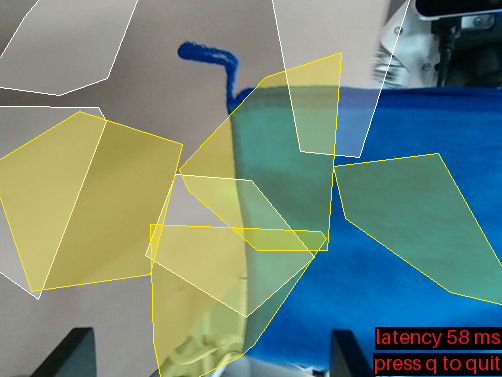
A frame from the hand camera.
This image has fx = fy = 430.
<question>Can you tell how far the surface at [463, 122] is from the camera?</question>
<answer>around 0.187 m</answer>
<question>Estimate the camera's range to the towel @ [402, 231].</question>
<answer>around 0.205 m</answer>
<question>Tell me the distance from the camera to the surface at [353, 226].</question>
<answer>around 0.207 m</answer>
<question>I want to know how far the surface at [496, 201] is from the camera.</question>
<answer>around 0.197 m</answer>
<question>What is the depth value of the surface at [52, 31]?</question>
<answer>around 0.437 m</answer>
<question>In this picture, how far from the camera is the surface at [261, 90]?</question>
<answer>around 0.191 m</answer>
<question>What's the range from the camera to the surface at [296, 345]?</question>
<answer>around 0.228 m</answer>
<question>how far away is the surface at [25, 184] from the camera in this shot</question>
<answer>around 0.468 m</answer>
